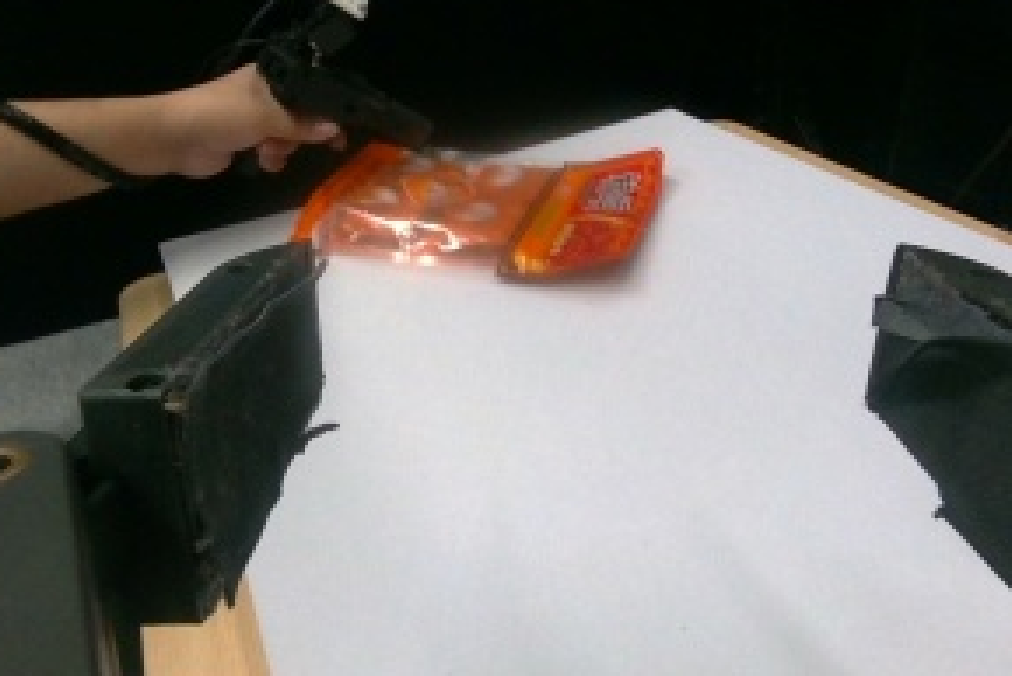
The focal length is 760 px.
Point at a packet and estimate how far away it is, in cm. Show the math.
Location: (414, 208)
Endpoints: (307, 206), (650, 215)
Size in the image = √((650 − 307)² + (215 − 206)²) = 343 px
Real size ≈ 25.9 cm
Distance = focal length × real size ÷ size in the image = 760 × 25.9 ÷ 343 = 57.4 cm
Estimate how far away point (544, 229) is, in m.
0.55
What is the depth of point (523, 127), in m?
1.48
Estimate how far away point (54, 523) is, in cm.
5.5
